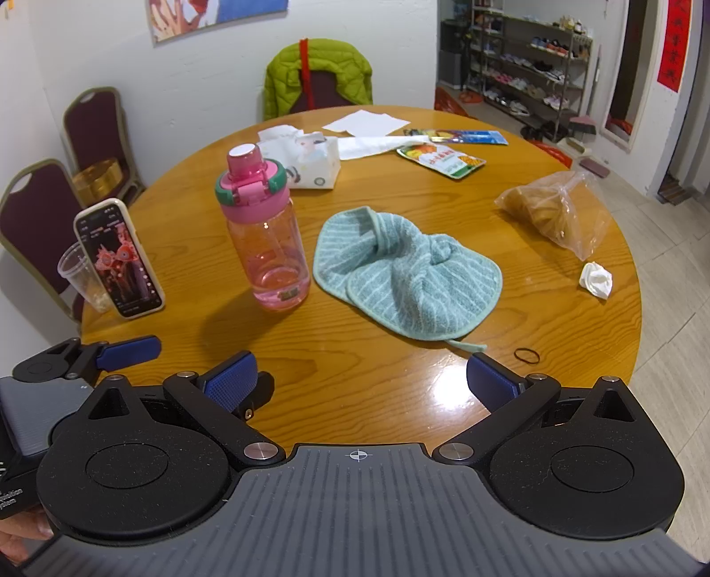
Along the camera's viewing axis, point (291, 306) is 39 centimeters out.
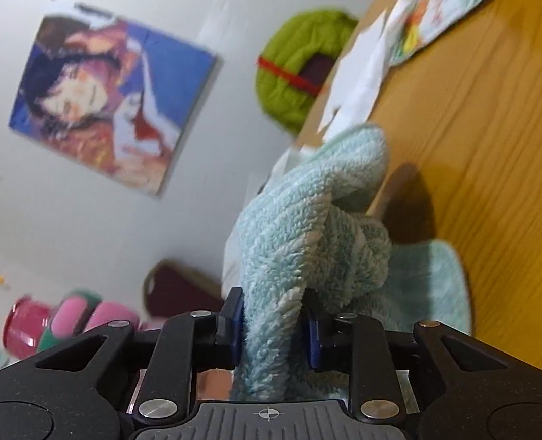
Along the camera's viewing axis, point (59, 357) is 7 centimeters out.
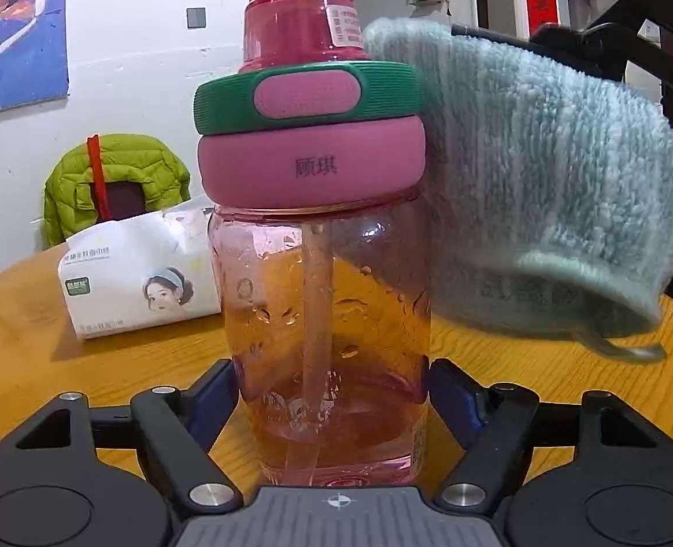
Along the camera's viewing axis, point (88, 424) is 8 centimeters out.
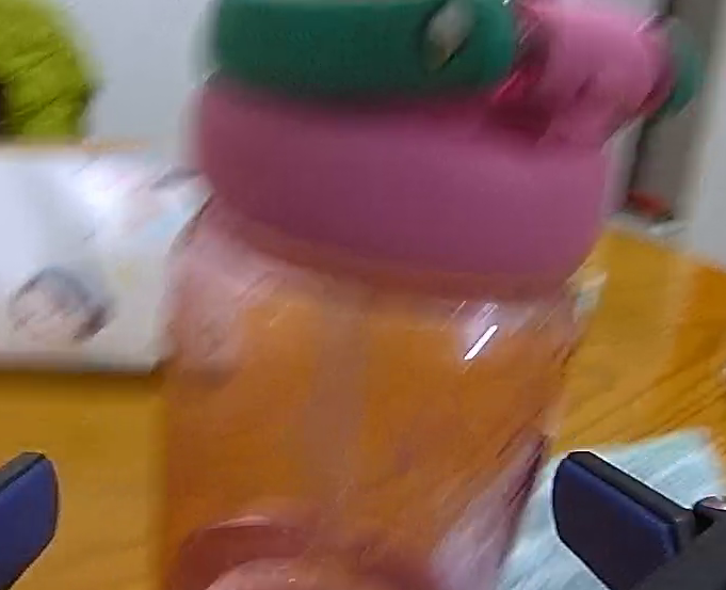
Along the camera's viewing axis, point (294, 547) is 12 centimeters out.
